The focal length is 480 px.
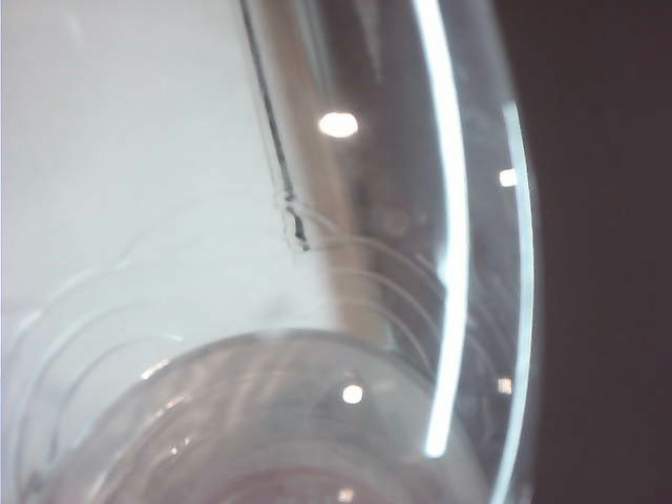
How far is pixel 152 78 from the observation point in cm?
26.9

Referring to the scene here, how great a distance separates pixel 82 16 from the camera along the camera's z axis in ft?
0.761

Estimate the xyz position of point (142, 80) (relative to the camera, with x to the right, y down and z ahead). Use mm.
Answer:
(-108, -92, 260)

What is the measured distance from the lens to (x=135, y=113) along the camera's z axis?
251mm

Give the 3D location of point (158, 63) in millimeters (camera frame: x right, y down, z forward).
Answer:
(-105, -107, 275)

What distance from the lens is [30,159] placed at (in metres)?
0.193

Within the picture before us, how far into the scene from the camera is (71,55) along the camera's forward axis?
222 mm

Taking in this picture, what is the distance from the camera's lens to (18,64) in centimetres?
19.6

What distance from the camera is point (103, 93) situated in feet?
0.767

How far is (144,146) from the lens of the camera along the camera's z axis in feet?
0.825

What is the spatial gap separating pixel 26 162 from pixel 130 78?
3.32 inches

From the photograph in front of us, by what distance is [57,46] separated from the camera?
216 millimetres

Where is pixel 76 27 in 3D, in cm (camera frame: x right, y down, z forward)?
(-12.6, -10.6, 22.7)
